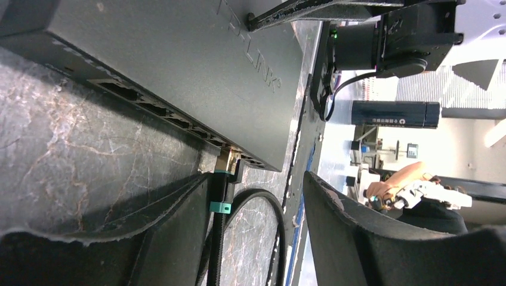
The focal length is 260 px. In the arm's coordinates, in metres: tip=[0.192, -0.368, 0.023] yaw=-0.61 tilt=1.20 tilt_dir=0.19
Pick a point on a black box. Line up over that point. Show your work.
Black box: pixel (171, 53)
Going straight down, the gripper lands at: (219, 170)
Gap right in the picture: about -0.061 m
Gap up in the picture: about 0.058 m
Picture right, in the arm's axes = (cos(yaw), sin(yaw)) = (cos(-0.61), sin(-0.61)) = (0.820, -0.573)
Picture up, in the arm's axes = (-sin(yaw), cos(yaw)) = (0.573, 0.820)
Move = gap right * picture right + gap up * picture up = -0.061 * (0.820, -0.573) + 0.058 * (0.573, 0.820) = (-0.017, 0.083) m
New position = tip + move = (0.192, -0.368) + (-0.017, 0.083) = (0.175, -0.285) m
Distance to move = sqrt((-0.017)^2 + 0.083^2) = 0.085 m
Lined up before moving (within 0.02 m)? 0.085 >= 0.02, so no
